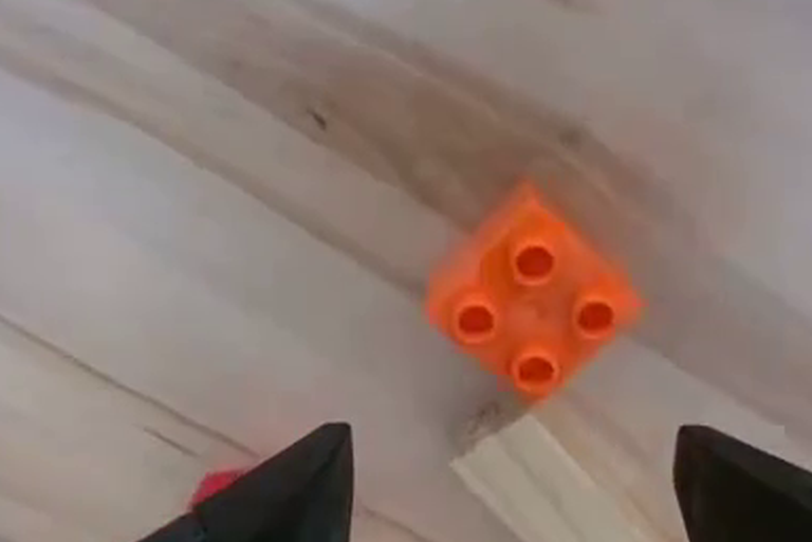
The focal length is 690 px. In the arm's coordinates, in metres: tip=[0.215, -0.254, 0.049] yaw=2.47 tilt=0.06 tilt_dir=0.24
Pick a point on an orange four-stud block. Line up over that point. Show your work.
Orange four-stud block: pixel (533, 288)
Where the gripper would land: (518, 362)
Offset right in the picture: about 0.002 m
Offset up in the picture: about 0.015 m
Picture right, in the arm's axes = (cos(yaw), sin(yaw)) = (cos(2.47), sin(2.47)) = (-0.783, 0.622)
Picture up, in the arm's axes = (-sin(yaw), cos(yaw)) = (-0.622, -0.783)
Move = offset right * picture right + offset up * picture up = 0.002 * (-0.783, 0.622) + 0.015 * (-0.622, -0.783) = (-0.011, -0.011) m
Target = tip + move = (0.215, -0.254) + (-0.011, -0.011) = (0.204, -0.265) m
Distance to move = sqrt((-0.011)^2 + (-0.011)^2) = 0.016 m
Lined up already (within 0.02 m)? 0.016 < 0.02, so yes
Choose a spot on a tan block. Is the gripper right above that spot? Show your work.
Tan block: pixel (574, 513)
Where the gripper would land: (518, 362)
Offset right in the picture: about 0.015 m
Offset up in the picture: about -0.045 m
Picture right, in the arm's axes = (cos(yaw), sin(yaw)) = (cos(2.47), sin(2.47)) = (-0.783, 0.622)
Picture up, in the arm's axes = (-sin(yaw), cos(yaw)) = (-0.622, -0.783)
Move = offset right * picture right + offset up * picture up = 0.015 * (-0.783, 0.622) + (-0.045) * (-0.622, -0.783) = (0.016, 0.045) m
Target = tip + move = (0.215, -0.254) + (0.016, 0.045) = (0.231, -0.209) m
Distance to move = sqrt(0.016^2 + 0.045^2) = 0.048 m
Lined up (within 0.02 m)? 0.048 >= 0.02, so no
